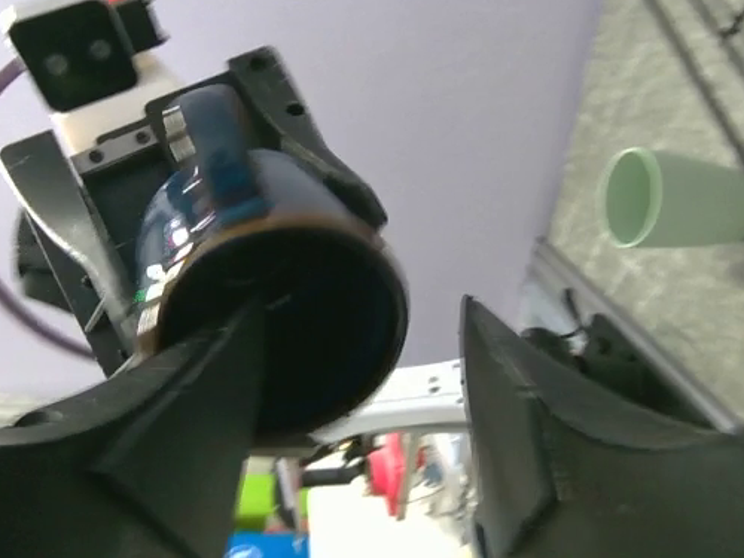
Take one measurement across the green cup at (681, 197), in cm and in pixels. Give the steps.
True size ≈ 6.9 cm
Edge pixels: (681, 155), (683, 246)
Size in pixels = √((683 - 681)² + (246 - 155)²) = 91 px
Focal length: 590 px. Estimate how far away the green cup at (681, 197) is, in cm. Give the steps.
Depth = focal length × true size / size in pixels = 590 × 6.9 / 91 = 44.7 cm
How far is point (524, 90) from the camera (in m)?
0.759
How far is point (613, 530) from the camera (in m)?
0.056
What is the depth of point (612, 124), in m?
0.678
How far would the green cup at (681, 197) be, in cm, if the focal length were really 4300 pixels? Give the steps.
Depth = focal length × true size / size in pixels = 4300 × 6.9 / 91 = 326.0 cm
